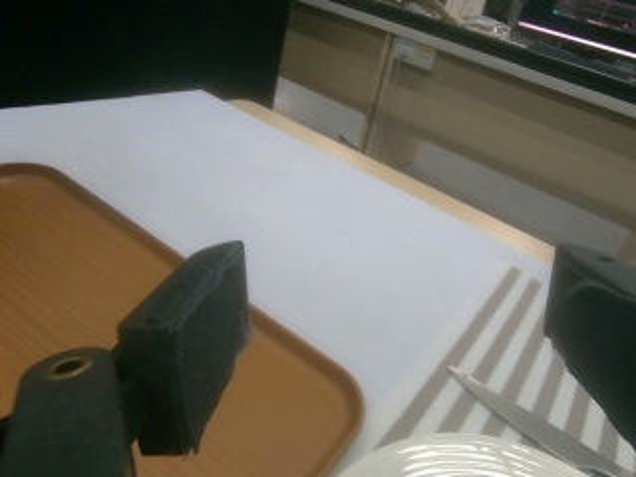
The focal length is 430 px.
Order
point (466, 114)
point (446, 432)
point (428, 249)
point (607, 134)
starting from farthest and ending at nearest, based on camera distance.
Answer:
point (466, 114)
point (607, 134)
point (428, 249)
point (446, 432)

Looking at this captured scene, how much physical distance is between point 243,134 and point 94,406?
0.571 meters

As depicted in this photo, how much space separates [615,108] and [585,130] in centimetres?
13.3

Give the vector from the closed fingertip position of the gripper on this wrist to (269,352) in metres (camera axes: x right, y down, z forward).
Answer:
(-0.051, 0.070, 0.181)

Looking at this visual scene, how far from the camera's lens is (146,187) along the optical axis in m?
0.441

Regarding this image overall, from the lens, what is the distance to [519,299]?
399 millimetres

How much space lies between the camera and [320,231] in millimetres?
435

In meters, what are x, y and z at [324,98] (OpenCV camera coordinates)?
(0.039, -0.686, 2.118)

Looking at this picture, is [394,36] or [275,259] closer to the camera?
[275,259]

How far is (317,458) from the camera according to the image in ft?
0.774

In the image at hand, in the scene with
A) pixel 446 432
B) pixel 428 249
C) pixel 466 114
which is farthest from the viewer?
pixel 466 114

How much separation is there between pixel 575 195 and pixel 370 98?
0.971 metres

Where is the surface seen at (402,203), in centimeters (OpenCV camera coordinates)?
(10.3, -4.2, 51.8)

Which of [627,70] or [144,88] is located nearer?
[144,88]

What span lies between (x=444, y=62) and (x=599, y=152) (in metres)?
0.695

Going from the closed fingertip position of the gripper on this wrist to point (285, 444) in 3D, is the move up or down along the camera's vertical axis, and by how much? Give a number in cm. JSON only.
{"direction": "down", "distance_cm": 10.7}

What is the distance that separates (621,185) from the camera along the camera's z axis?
1501 millimetres

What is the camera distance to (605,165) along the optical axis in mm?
1503

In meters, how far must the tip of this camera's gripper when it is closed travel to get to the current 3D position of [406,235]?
0.356

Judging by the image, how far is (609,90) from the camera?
1386 mm

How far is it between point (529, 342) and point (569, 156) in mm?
1496

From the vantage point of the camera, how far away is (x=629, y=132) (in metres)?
1.421

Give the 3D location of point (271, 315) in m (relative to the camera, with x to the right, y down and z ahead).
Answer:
(-0.034, 0.057, 0.326)

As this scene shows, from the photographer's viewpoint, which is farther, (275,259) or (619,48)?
(619,48)

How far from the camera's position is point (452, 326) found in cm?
35.0

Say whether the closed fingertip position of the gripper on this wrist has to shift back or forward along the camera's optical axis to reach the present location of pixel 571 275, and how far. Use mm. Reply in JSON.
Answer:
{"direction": "back", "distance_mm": 30}

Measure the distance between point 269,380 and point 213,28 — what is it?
940mm
